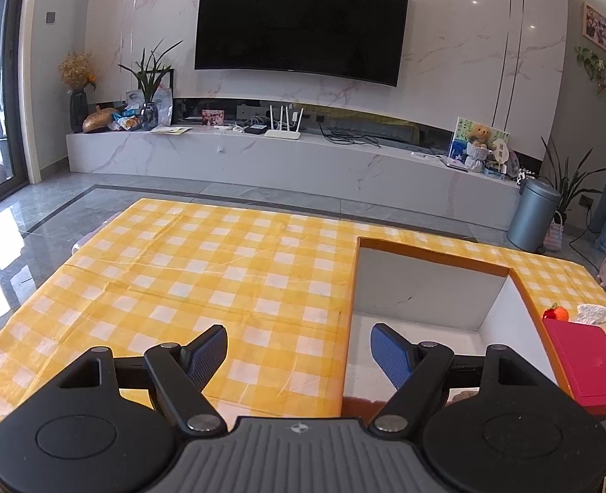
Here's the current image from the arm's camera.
3D distance between the spot at pixel (353, 15) and the spot at pixel (526, 65):
1.16 metres
real distance the spot at pixel (100, 73) to the spot at pixel (557, 183):
3.38 metres
sensor-to-spot at pixel (100, 73) distance:
1.77 metres
the spot at pixel (66, 87)–the spot at pixel (24, 237) distance:
1.34 metres
